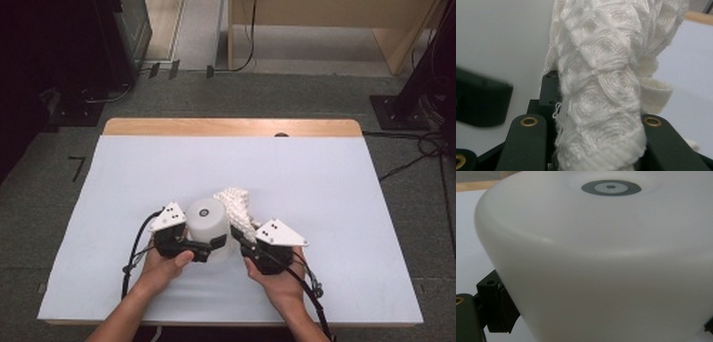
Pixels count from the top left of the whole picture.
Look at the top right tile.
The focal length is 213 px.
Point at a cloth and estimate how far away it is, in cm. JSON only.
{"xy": [608, 71], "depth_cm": 6.2}
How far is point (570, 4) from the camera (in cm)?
8.2
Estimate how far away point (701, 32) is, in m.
0.333
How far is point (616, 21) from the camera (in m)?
0.068
